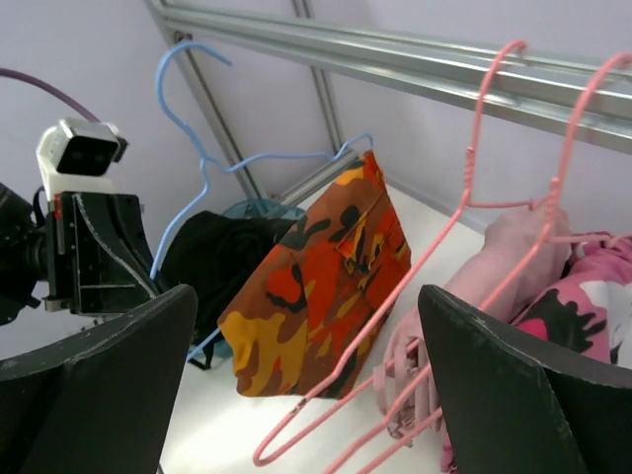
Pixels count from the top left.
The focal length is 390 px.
Query: The point at (256,204) or the point at (101,258), which one's closer?
A: the point at (101,258) B: the point at (256,204)
Result: A
Query: How far is the point at (499,129) from me, looking through this camera?
A: 620 mm B: 348 mm
Result: A
Query: what is distance between the point at (499,129) and the point at (211,411)
A: 331 mm B: 668 mm
Result: B
Query: For this image, determine the depth of the point at (76,248).
A: 191 mm B: 304 mm
Result: B
